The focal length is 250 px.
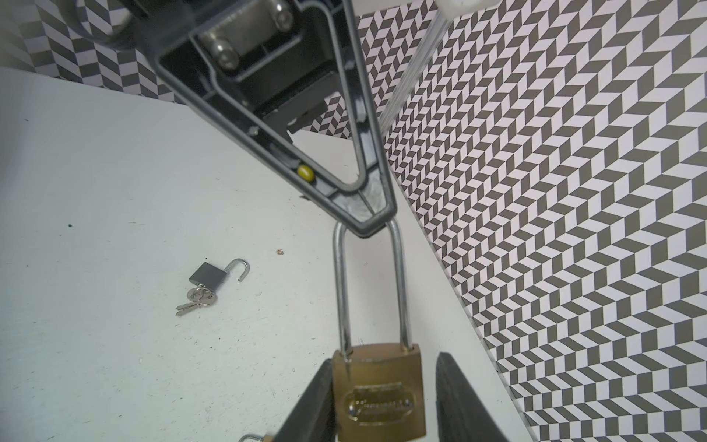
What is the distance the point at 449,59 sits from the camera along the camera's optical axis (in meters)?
0.60

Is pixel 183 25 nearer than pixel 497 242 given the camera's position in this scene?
Yes

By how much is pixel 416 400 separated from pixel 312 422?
34 mm

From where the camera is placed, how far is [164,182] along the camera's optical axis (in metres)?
0.38

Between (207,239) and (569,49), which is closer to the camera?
(207,239)

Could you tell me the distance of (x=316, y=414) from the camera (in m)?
0.06

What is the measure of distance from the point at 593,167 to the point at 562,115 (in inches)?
4.06

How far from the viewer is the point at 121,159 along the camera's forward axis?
14.26 inches

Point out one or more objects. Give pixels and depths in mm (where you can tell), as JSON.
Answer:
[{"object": "brass padlock", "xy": [378, 398], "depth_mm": 78}, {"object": "long steel shackle", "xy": [400, 286]}]

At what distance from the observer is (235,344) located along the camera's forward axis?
0.31 meters

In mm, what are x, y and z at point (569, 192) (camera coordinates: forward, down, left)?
(438, -72, -335)

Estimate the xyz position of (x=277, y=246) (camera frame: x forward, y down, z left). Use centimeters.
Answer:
(41.7, 2.1, 17.3)

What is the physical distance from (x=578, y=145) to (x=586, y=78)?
0.338 feet

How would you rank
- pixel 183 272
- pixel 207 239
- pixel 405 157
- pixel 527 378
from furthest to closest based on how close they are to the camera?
pixel 405 157
pixel 527 378
pixel 207 239
pixel 183 272

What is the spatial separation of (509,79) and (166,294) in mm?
678

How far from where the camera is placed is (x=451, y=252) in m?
0.62

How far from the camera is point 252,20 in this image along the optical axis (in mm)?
75

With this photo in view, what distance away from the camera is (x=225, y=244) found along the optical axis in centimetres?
37.3
